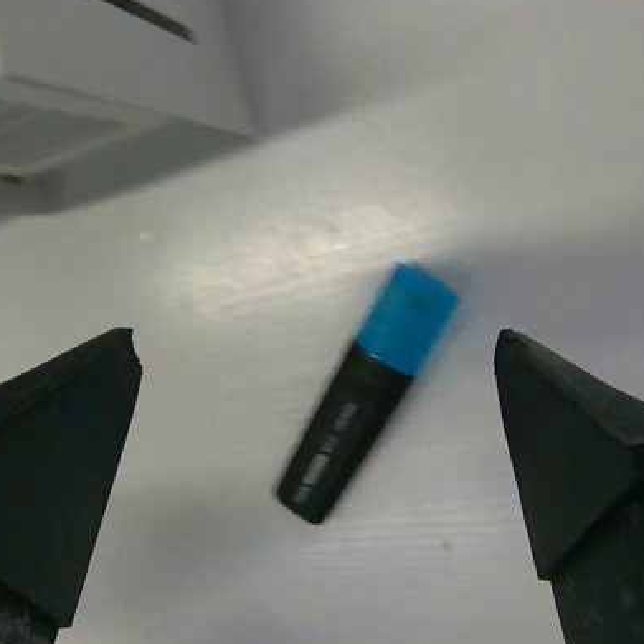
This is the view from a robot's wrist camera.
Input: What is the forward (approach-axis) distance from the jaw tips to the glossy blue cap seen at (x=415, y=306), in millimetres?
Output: 49 millimetres
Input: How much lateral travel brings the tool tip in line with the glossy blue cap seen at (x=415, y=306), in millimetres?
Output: right by 31 millimetres
